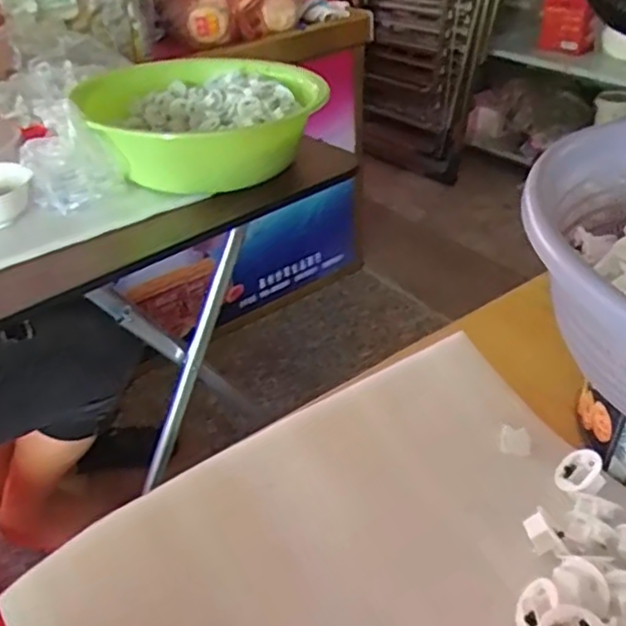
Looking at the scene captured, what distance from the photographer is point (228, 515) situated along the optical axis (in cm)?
43.4

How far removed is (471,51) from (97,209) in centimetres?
167.3

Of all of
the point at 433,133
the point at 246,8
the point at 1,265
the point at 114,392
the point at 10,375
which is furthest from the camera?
the point at 433,133

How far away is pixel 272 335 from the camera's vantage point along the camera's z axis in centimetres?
171.7

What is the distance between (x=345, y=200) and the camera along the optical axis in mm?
1678

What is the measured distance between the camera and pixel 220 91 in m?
0.956

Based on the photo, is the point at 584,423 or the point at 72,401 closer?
the point at 584,423

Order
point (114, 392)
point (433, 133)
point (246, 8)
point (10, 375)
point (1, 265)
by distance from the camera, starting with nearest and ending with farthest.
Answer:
point (1, 265)
point (10, 375)
point (114, 392)
point (246, 8)
point (433, 133)

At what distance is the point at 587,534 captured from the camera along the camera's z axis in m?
0.394

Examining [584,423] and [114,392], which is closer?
[584,423]

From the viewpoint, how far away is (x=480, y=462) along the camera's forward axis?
46.1 cm

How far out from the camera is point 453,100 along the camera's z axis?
7.267 ft

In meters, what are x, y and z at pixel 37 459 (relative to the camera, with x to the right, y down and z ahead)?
(-0.435, 0.232, 1.038)

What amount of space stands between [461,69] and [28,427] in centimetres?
179.1

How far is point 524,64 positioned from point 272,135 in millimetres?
1631

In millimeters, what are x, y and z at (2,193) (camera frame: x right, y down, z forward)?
(-364, -140, 768)

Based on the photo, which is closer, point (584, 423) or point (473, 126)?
point (584, 423)

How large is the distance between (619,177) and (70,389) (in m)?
0.734

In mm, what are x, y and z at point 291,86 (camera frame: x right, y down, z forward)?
(-29, -310, 899)

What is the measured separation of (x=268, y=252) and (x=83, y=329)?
81.9 cm

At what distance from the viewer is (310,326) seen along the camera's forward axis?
5.652ft

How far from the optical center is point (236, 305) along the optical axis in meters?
1.744

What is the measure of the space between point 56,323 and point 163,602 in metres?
0.536
